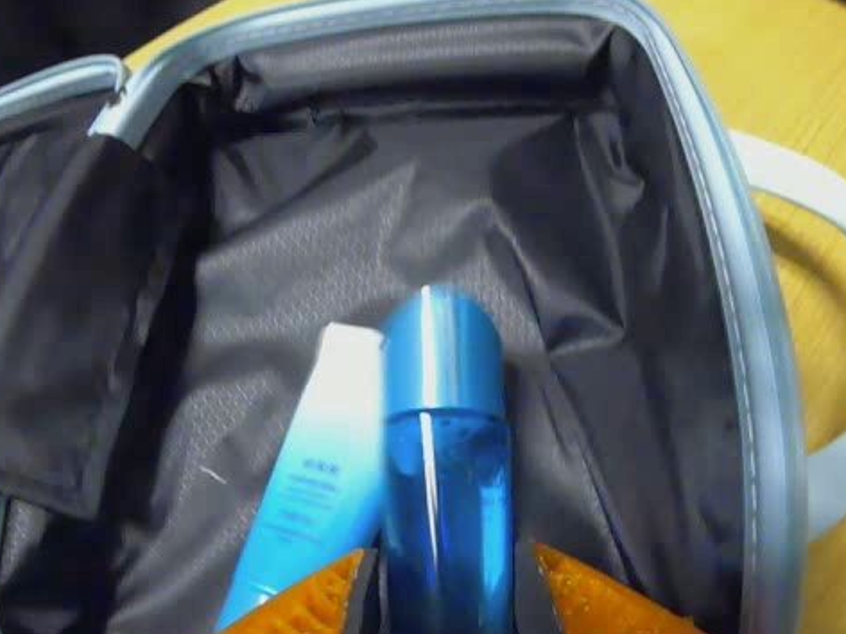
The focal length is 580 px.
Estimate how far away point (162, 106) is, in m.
0.230
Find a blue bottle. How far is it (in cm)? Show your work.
Pixel: (445, 498)
Endpoints: (382, 519), (517, 519)
Size in the image = 517 - 382 = 135 px
Real size ≈ 3.2 cm
Distance from the camera = focal length · real size / size in the image = 580 · 3.2 / 135 = 13.7 cm
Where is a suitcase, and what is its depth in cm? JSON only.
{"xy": [723, 248], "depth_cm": 13.6}
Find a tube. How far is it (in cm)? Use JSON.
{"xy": [310, 488], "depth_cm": 15.5}
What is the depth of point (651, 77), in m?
0.185
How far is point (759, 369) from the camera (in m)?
0.118
